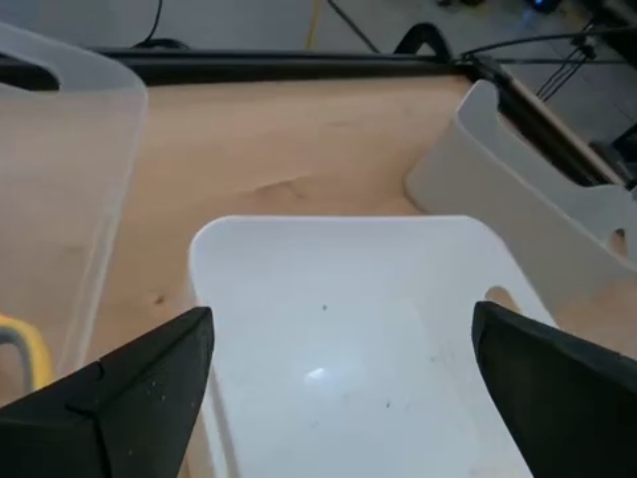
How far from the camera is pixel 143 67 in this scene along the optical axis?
316 millimetres

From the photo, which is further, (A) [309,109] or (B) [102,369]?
(A) [309,109]

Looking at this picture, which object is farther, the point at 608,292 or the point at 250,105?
the point at 608,292

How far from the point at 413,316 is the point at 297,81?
26.5 cm

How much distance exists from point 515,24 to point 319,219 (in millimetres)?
5640

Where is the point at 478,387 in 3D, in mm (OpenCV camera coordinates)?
(99, 92, 269)

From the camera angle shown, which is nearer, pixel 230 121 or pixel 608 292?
pixel 230 121

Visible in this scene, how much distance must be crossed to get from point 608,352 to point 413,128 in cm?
43.6

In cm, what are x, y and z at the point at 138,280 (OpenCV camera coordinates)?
(-9.9, 2.3, 23.2)

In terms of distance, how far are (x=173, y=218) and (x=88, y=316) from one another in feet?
0.270

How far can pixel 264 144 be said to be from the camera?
351 millimetres

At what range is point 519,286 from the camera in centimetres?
25.6

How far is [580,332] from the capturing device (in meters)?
0.400

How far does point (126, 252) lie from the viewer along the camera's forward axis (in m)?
0.239

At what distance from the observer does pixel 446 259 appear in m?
0.278

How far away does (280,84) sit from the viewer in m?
0.415

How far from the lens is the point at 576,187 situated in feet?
1.473

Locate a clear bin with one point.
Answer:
[73,159]
